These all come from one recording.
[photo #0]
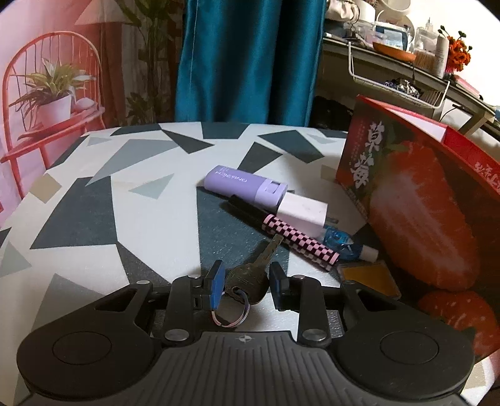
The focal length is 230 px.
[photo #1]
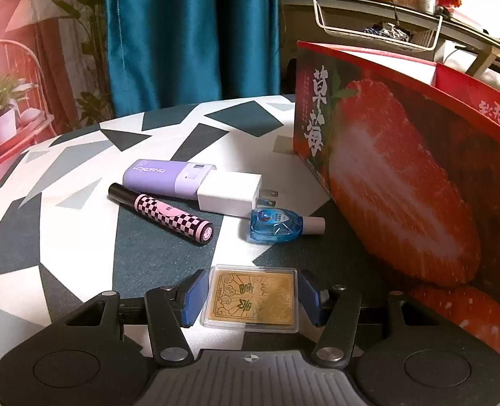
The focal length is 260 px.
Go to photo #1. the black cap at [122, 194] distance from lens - 23.3 cm
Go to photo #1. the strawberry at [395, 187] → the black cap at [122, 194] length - 22.9 cm
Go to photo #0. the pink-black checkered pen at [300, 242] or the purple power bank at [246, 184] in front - the pink-black checkered pen
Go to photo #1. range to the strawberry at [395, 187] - 14.8 cm
